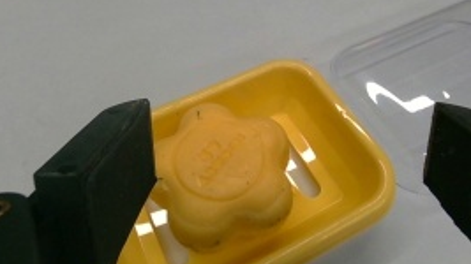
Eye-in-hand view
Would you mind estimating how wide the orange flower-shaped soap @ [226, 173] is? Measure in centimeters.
5.6 cm
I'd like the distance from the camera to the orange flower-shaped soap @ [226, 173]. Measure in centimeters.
15.2 cm
